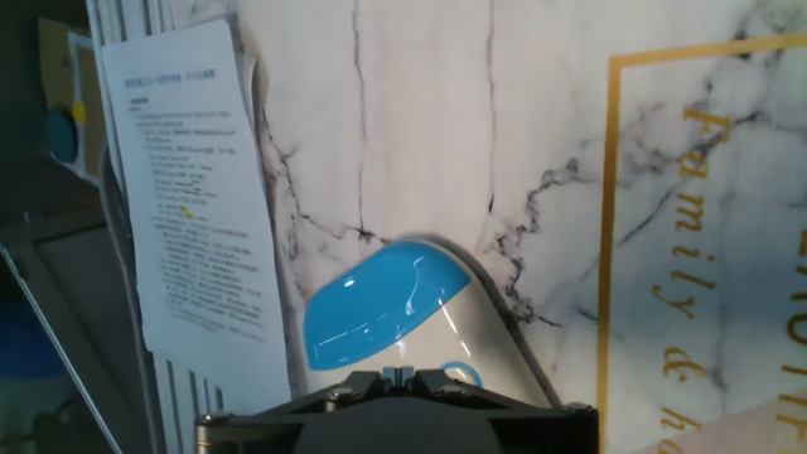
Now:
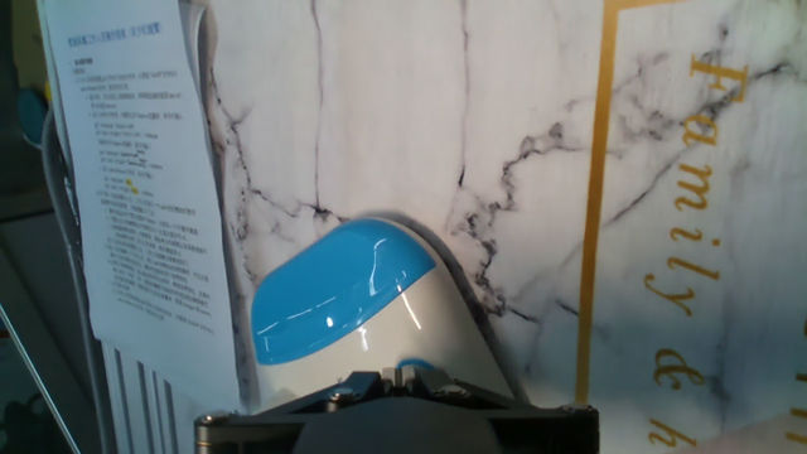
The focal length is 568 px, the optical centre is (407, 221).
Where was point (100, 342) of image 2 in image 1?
[151, 353]
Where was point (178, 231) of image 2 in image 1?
[232, 252]
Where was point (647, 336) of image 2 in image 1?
[656, 337]
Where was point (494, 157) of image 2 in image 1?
[519, 187]
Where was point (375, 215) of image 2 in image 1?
[414, 237]
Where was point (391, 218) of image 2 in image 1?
[429, 240]
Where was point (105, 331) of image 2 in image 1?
[157, 343]
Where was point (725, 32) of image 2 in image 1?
[710, 86]
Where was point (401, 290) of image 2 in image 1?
[441, 304]
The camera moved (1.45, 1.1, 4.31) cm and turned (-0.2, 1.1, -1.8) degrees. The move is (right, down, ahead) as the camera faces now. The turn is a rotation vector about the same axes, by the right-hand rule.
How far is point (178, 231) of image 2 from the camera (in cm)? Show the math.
In image 1: (232, 252)
Lens distortion: small
Corrected for the turn = (232, 252) rotated by (0.2, -1.1, 1.8) degrees = (219, 244)
Parallax in x = 219 - 178 = 41 px
Pixels from centre = 219 - 407 = -188 px
Depth = (focal length * move right - pixels from centre * move ahead) / parallax = (568 * 1.45 - (-188) * 4.31) / 41 = (823.6 - (-810.28)) / 41 = 1633.88 / 41 = 39.9 cm
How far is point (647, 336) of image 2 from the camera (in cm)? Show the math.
In image 1: (656, 337)
Lens distortion: small
Corrected for the turn = (656, 337) rotated by (0.2, -1.1, 1.8) degrees = (639, 342)
Parallax in x = 639 - 647 = -8 px, too small to triangulate
Depth: about 22.7 cm
